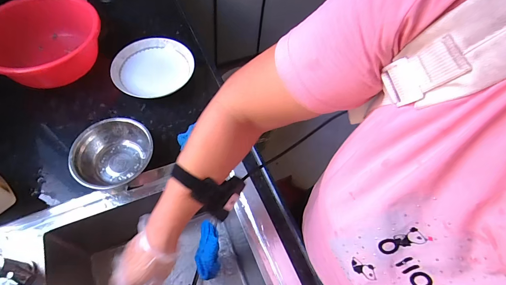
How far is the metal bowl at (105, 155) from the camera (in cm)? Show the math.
Endpoints: (68, 154), (152, 154)
Actual size ≈ 17.4 cm
Size in the image = 152 - 68 = 84 px
Focal length ≈ 280 px
Depth = focal length * actual size / size in the image = 280 * 17.4 / 84 = 58.0 cm
